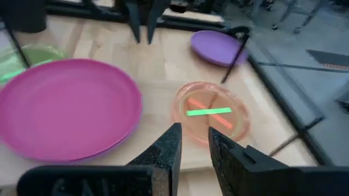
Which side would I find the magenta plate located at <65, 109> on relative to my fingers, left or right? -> Left.
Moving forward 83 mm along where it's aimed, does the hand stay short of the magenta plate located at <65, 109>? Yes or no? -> Yes.
